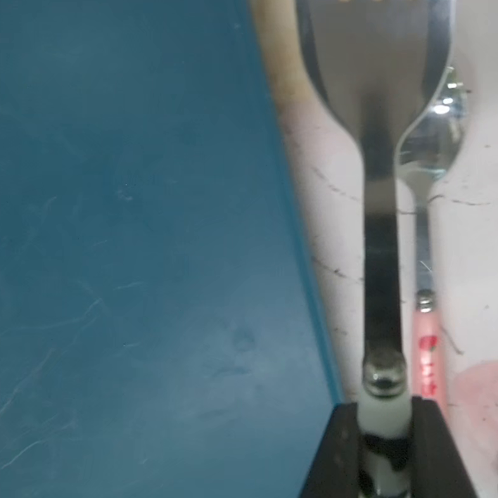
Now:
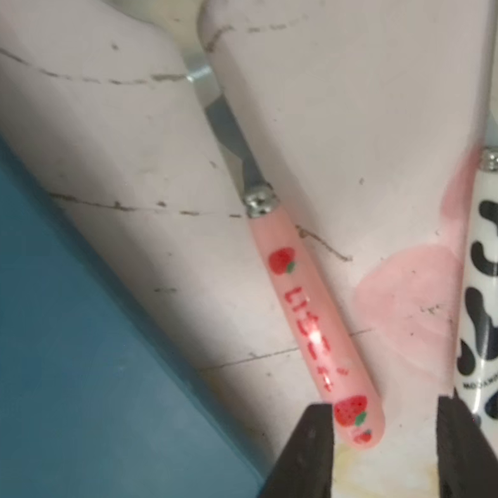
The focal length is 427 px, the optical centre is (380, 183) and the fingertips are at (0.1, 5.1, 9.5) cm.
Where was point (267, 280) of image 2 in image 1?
[411, 350]
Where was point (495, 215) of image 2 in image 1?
out of view
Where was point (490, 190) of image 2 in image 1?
out of view
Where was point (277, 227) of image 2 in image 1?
[430, 320]
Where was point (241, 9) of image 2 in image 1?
[452, 188]
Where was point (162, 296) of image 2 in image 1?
[337, 334]
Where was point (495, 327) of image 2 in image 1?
out of view
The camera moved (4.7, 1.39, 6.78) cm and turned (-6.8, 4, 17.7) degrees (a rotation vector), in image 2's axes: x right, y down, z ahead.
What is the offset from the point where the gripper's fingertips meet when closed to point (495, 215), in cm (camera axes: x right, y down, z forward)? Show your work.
Same point in image 1: out of view, so can't triangulate
Estimated depth ≈ 11.5 cm
Right of the camera = (x - centre x) · depth / focal length = (495 - 380) · 11.5 / 427 = 3.1 cm
Down from the camera = (y - centre y) · depth / focal length = (215 - 183) · 11.5 / 427 = 0.9 cm
Offset = (right, down, depth) - fingertips = (3.1, 0.9, 11.5) - (0.1, 5.1, 9.5) = (3.0, -4.2, 2.0) cm
Would the fingertips close on that exact spot? no
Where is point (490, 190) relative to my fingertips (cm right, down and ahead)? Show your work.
Same point in image 1: out of view, so can't triangulate
Estimated depth ≈ 11.5 cm
Right of the camera = (x - centre x) · depth / focal length = (490 - 380) · 11.5 / 427 = 3.0 cm
Down from the camera = (y - centre y) · depth / focal length = (190 - 183) · 11.5 / 427 = 0.2 cm
Offset = (right, down, depth) - fingertips = (3.0, 0.2, 11.5) - (0.1, 5.1, 9.5) = (2.9, -4.9, 2.0) cm
Would the fingertips close on that exact spot? no
